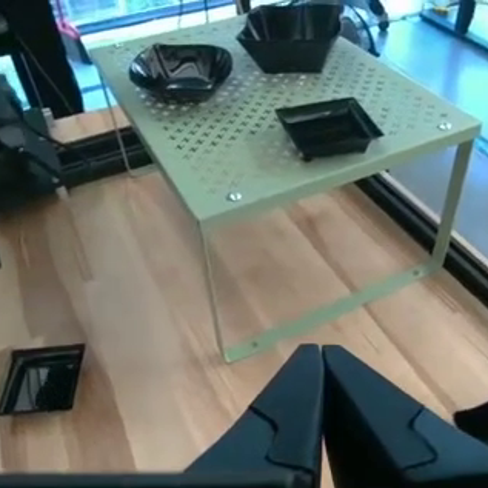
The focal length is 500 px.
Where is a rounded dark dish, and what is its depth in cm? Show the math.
Position in the image: (179, 71)
Edge pixels: (130, 73), (228, 73)
Apparent span = 228 - 130 = 98 px
Real span ~ 8.1 cm
Depth = focal length * real span / apparent span = 500 * 8.1 / 98 = 41.3 cm
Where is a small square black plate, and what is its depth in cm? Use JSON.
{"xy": [39, 390], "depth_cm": 39.5}
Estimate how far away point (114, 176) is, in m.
0.609
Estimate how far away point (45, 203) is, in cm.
57.4
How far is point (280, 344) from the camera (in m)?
0.423
